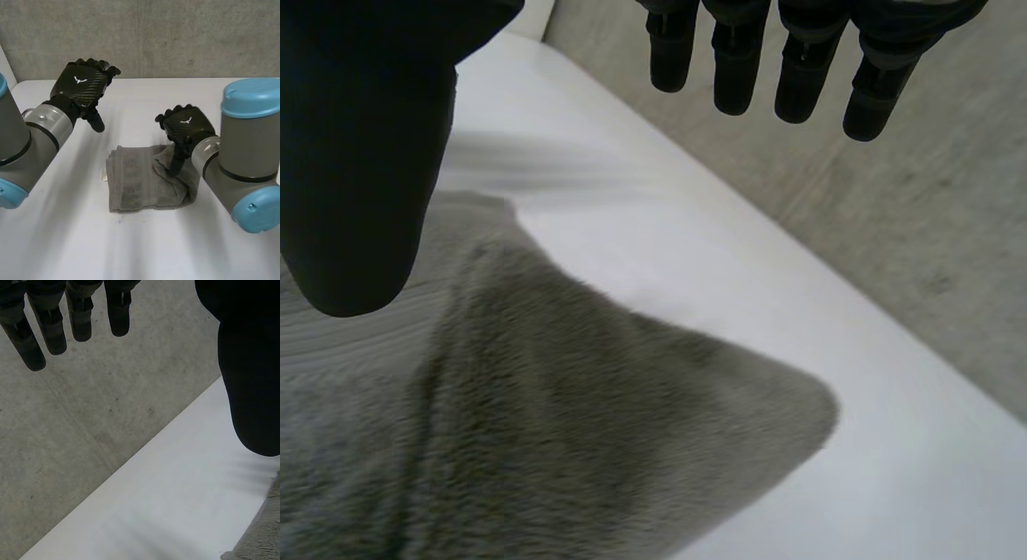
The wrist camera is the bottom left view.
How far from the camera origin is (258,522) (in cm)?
27.4

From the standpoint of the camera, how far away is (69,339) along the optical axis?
59.9 centimetres

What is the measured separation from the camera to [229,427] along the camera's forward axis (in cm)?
51.8

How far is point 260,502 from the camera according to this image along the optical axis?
0.305 metres

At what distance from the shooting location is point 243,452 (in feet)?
1.363

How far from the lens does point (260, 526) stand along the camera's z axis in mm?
268
